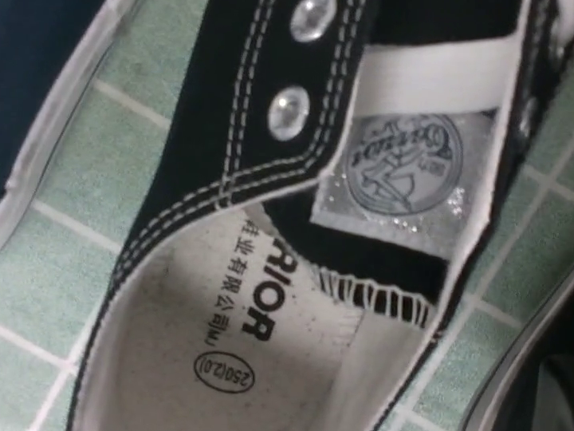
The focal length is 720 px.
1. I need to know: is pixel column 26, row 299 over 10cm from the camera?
yes
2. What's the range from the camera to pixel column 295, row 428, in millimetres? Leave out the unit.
203
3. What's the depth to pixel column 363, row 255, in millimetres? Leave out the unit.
133
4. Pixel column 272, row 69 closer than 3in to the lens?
no
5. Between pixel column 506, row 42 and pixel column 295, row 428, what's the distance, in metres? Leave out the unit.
0.125
